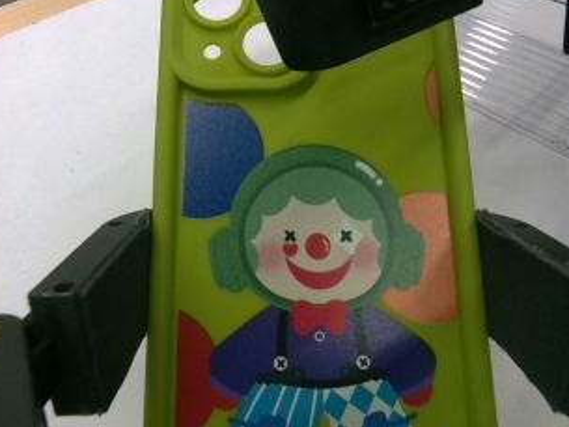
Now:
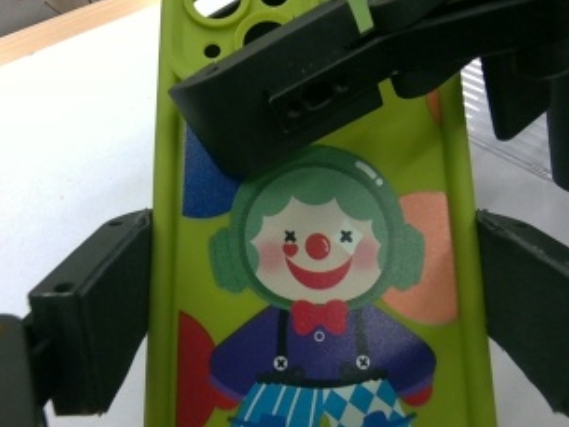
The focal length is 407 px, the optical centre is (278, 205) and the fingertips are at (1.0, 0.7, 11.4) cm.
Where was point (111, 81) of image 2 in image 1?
[117, 52]
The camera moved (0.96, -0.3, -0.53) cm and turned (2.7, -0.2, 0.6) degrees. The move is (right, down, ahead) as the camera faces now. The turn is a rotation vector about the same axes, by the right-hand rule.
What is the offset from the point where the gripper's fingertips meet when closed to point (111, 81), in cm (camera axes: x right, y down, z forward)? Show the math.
Match in image 1: (117, 52)
Lens distortion: small
With the camera's turn undone = (117, 52) rotated by (-2.7, 0.2, -0.6) degrees = (120, 75)
Disparity in x = 120 − 111 = 9 px, too small to triangulate
Estimated depth ≈ 30.7 cm
Right of the camera ≈ -12.7 cm
Down from the camera ≈ -9.5 cm
From the fingertips = (right, down, depth) − fingertips = (-12.7, -9.5, 30.7) − (1.0, 0.7, 11.4) = (-13.7, -10.2, 19.3) cm
Between the fingers? no
